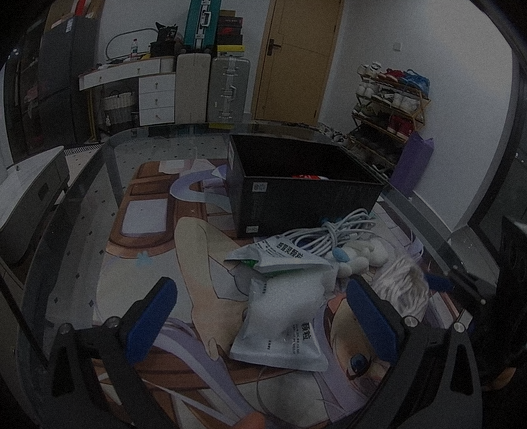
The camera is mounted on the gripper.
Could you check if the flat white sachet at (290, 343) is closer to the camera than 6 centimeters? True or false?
False
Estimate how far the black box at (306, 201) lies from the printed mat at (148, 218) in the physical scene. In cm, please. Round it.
About 18 centimeters
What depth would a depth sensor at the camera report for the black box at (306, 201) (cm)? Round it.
About 20 centimeters
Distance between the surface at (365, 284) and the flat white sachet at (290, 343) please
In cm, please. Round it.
About 7 centimeters
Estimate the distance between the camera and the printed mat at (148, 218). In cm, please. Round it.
About 21 centimeters
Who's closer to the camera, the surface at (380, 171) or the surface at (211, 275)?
The surface at (211, 275)
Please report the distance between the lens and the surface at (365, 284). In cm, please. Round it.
About 10 centimeters
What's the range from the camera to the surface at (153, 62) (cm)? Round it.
About 114 centimeters
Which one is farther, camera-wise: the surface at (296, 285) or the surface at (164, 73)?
The surface at (164, 73)
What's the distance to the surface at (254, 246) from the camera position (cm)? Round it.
About 19 centimeters
